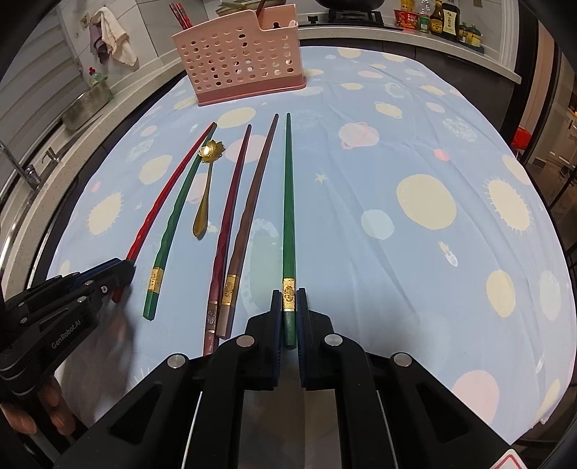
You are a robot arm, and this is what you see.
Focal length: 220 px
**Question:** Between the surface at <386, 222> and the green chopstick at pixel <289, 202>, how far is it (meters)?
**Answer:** Roughly 0.072 m.

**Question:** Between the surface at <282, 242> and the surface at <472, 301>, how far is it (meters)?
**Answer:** Roughly 0.134 m.

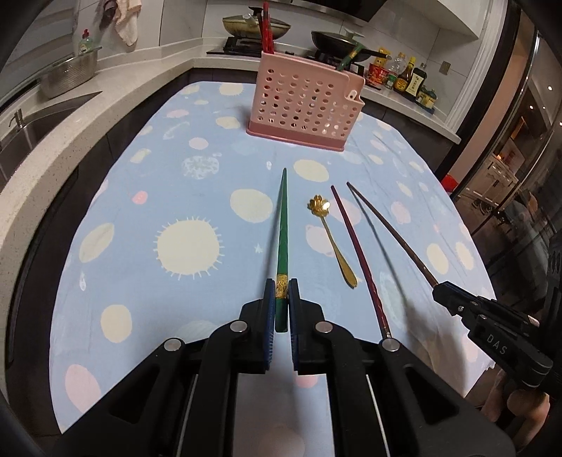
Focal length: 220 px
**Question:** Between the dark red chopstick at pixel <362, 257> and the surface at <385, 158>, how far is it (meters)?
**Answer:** Roughly 0.294 m.

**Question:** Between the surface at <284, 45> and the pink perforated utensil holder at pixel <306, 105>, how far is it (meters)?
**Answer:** Roughly 1.060 m.

